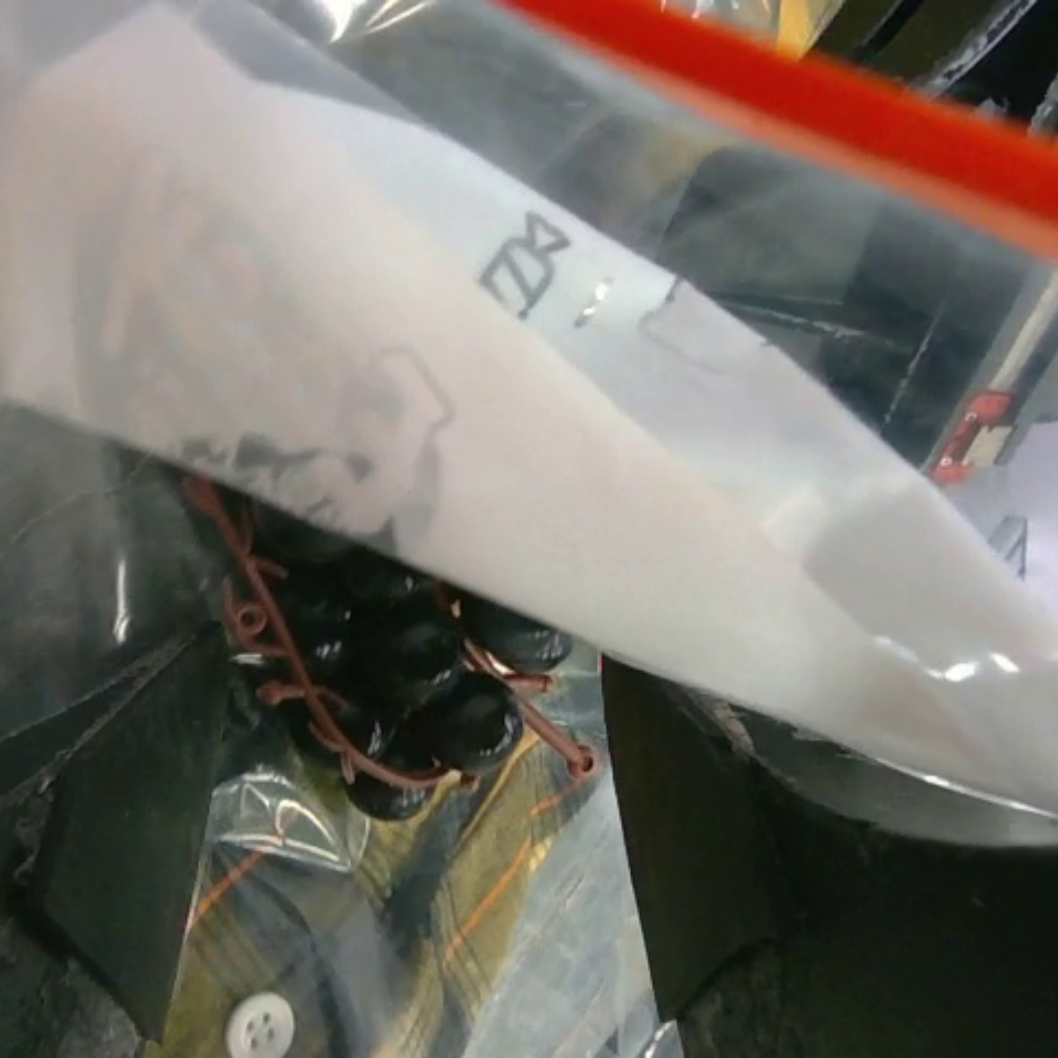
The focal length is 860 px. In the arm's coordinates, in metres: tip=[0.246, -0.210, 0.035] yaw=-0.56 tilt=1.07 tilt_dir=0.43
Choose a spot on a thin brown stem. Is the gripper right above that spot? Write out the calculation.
Thin brown stem: pixel (309, 691)
Spot straight below the gripper: (409, 638)
Error right in the image ~ -0.013 m
Error up in the image ~ -0.008 m
Image right, in the arm's axes = (cos(yaw), sin(yaw)) = (cos(-0.56), sin(-0.56)) = (0.847, -0.531)
Image up, in the arm's axes = (-sin(yaw), cos(yaw)) = (0.531, 0.847)
Move = error right * image right + error up * image up = -0.013 * (0.847, -0.531) + (-0.008) * (0.531, 0.847) = (-0.015, 0.000) m
Target = tip + move = (0.246, -0.210) + (-0.015, 0.000) = (0.231, -0.210) m
Distance to move = sqrt((-0.015)**2 + 0.000**2) = 0.015 m
Lined up (within 0.02 m)? 0.015 < 0.02, so yes
